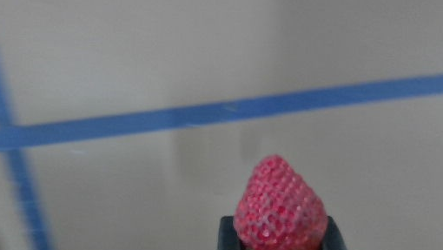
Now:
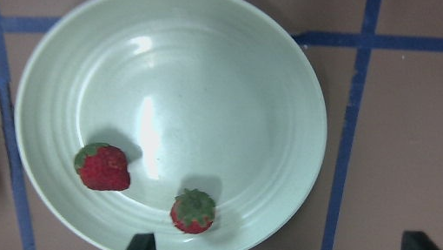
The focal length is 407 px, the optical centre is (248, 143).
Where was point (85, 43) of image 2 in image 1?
out of view
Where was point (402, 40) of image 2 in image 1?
[62, 128]
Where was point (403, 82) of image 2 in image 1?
[90, 185]
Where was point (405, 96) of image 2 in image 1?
[102, 203]
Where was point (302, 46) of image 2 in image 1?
out of view
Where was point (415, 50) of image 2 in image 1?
[89, 138]
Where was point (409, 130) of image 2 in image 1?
[131, 247]
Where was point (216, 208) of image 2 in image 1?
out of view
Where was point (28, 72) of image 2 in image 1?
out of view
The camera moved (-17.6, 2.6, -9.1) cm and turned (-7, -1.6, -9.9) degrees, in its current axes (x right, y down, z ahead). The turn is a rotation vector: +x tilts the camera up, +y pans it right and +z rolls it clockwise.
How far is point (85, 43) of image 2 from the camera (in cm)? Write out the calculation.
Match in image 1: out of view, so can't triangulate
Depth by eye ≈ 24.7 cm
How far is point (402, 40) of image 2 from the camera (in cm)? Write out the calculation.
Match in image 1: (62, 128)
Lens distortion: small
Without the rotation = (62, 128) rotated by (7, 1.6, 9.9) degrees = (82, 47)
Parallax in x = 82 − 402 = -320 px
Pixels from centre = 82 − 248 = -166 px
Depth = (focal length × move right − pixels from centre × move ahead) / parallax = (407 × (-17.6) − (-166) × (-9.1)) / (-320) = (-7163.2 − 1510.6) / (-320) = -8673.8 / (-320) = 27.1 cm
